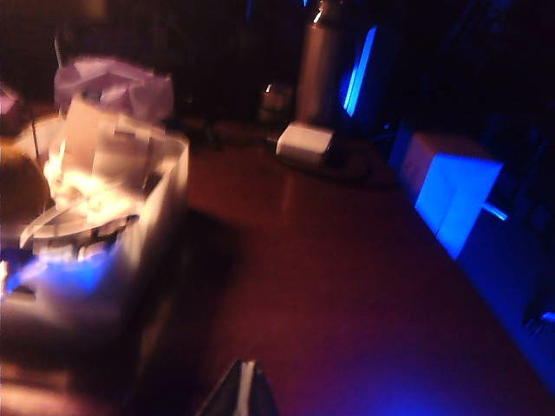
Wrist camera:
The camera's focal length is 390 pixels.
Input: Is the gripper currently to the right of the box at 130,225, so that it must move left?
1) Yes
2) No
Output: 1
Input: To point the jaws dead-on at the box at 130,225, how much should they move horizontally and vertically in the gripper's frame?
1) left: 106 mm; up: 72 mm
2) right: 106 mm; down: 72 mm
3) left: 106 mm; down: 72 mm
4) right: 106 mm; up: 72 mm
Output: 3
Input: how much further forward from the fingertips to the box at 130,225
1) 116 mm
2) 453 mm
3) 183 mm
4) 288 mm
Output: 3
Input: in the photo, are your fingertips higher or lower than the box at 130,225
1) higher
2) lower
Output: 2
